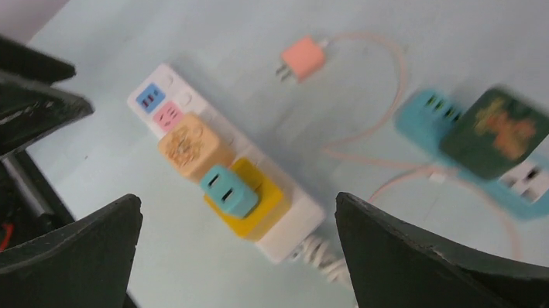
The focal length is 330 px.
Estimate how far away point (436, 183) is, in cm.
35.5
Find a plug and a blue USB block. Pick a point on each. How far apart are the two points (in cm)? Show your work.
Plug: at (193, 148), depth ≈ 34.4 cm
Blue USB block: at (232, 195), depth ≈ 27.2 cm
Gap in the image plane ≈ 5.8 cm
Depth gap = 34.4 − 27.2 = 7.2 cm
Distance = √(gap in the image plane² + depth gap²) = √(5.8² + 7.2²) = 9.2 cm
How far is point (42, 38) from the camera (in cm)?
59.4
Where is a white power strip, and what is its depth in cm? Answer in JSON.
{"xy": [180, 98], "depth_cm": 43.8}
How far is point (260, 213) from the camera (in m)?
0.307
